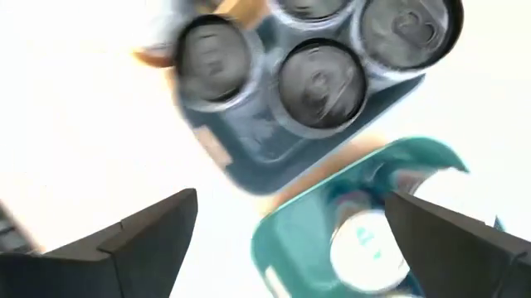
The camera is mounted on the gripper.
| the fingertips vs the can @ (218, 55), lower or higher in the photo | lower |
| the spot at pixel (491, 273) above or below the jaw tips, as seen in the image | below |
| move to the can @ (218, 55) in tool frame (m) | 0.04 left, then 0.05 up, then 0.07 forward |
